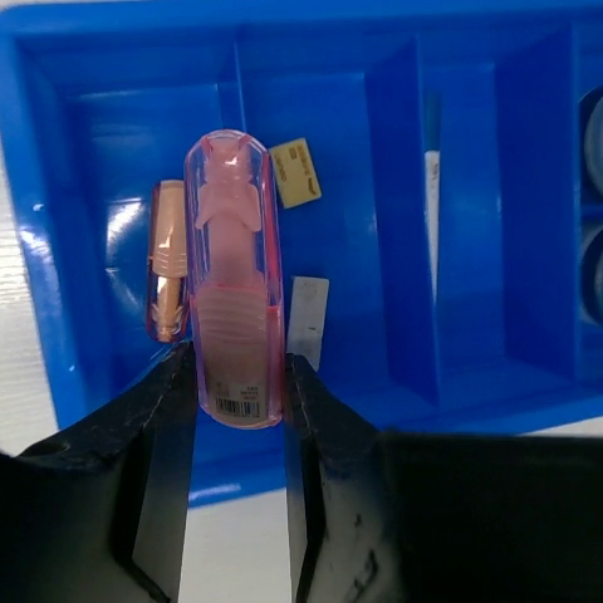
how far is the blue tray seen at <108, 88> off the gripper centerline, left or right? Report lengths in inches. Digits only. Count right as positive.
-2.8
